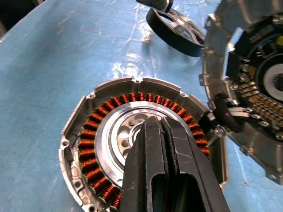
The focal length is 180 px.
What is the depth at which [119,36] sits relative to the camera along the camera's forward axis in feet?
0.69

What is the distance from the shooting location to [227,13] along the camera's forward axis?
83 mm

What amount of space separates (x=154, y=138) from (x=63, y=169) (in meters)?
0.05

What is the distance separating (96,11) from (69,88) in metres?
0.15

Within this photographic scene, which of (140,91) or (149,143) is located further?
(140,91)

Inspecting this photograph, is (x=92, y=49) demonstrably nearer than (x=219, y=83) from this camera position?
No

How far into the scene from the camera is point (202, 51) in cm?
10.4

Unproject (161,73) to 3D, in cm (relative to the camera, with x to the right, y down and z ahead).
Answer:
(2.5, -3.5, 18.2)

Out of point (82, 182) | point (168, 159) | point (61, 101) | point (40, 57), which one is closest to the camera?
point (168, 159)

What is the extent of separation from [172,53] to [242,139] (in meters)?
0.14

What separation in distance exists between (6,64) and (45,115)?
70 millimetres

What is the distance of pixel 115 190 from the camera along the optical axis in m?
0.09

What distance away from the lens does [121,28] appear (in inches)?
8.74

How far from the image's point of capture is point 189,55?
207 millimetres

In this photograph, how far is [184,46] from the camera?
0.20 m

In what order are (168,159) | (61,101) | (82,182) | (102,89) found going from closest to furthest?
(168,159), (82,182), (102,89), (61,101)

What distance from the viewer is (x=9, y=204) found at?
9.4cm

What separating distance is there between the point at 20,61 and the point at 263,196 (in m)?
0.23

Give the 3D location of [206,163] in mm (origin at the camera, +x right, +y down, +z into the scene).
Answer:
(25, 21, 63)

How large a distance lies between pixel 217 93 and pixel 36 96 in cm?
13.4

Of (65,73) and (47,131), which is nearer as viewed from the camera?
(47,131)

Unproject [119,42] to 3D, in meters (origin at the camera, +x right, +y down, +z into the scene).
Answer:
(-0.022, -0.075, 0.203)

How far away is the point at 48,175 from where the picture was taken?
10.6cm
